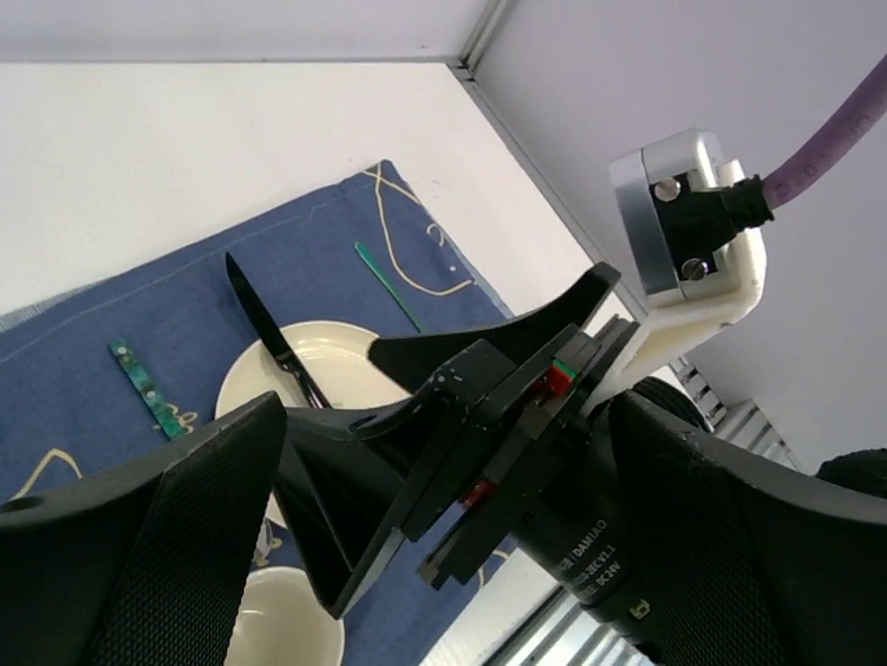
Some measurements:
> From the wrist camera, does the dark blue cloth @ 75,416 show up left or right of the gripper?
left
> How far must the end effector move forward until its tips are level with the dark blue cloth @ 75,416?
12.5 cm
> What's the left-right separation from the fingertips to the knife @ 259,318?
16.4 cm to the left
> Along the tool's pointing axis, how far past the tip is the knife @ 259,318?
23.6 cm
